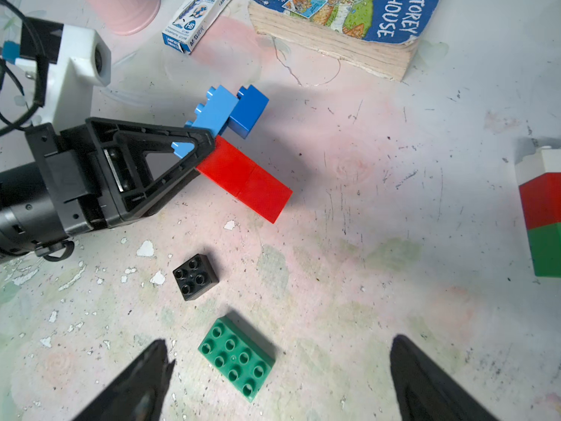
Q1. how much distance between gripper fingers and the long light-blue studded plastic brick at (x=217, y=113)
Use inches.
A1. 6.2 inches

